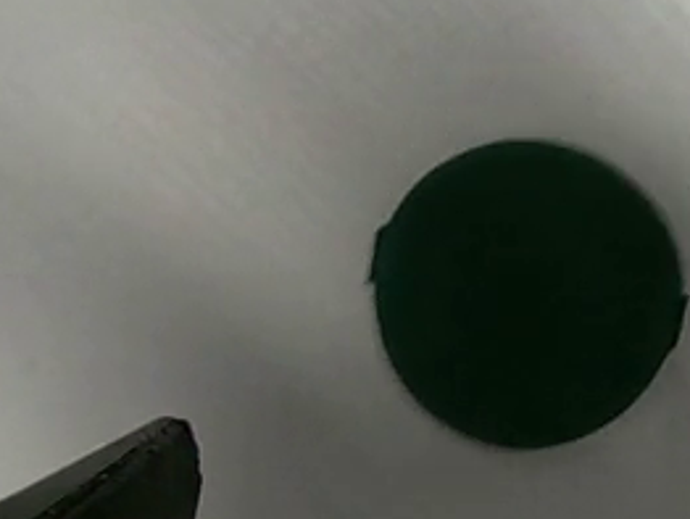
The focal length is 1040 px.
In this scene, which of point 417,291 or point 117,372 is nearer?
point 417,291

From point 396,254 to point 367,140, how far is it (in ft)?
0.064

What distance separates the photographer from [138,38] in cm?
18.0

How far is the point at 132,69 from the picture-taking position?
0.182 m

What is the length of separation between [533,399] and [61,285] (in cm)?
8.8

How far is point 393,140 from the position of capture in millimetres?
175

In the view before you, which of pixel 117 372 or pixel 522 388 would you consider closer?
pixel 522 388

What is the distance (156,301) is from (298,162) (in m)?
0.038

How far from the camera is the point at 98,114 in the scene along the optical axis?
18.6cm

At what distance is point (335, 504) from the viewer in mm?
196

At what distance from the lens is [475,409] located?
18.0 centimetres

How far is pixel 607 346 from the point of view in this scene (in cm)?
17.2

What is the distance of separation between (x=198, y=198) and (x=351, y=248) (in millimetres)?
28

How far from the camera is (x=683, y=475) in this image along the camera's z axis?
179mm

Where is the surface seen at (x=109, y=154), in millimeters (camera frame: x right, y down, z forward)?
(-40, -18, 187)

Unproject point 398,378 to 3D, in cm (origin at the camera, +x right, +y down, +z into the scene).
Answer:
(1.0, 2.1, 18.5)

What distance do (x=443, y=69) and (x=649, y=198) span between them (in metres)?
0.040

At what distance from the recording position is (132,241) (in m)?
0.190

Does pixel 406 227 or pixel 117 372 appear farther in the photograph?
pixel 117 372

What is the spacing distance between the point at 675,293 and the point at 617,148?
26mm

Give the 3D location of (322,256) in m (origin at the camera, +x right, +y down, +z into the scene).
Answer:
(-0.003, 0.000, 0.183)
